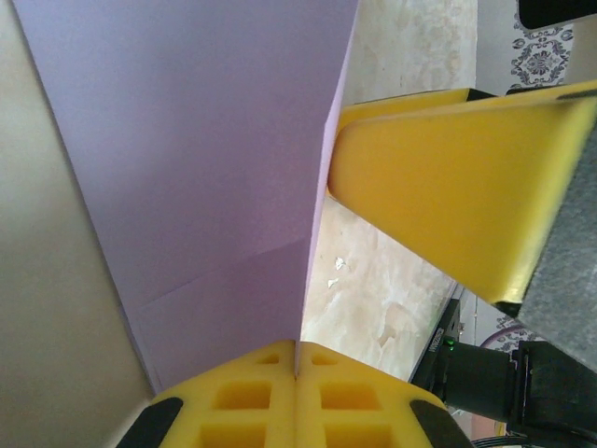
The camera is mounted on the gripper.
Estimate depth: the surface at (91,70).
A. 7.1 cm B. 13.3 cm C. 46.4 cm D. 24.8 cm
A. 7.1 cm
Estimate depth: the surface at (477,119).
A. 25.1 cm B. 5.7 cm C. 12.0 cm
B. 5.7 cm
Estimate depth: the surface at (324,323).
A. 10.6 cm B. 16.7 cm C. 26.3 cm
B. 16.7 cm
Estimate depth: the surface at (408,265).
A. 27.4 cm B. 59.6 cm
A. 27.4 cm
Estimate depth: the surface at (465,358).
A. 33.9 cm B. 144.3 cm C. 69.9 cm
A. 33.9 cm
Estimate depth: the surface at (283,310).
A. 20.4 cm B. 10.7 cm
B. 10.7 cm
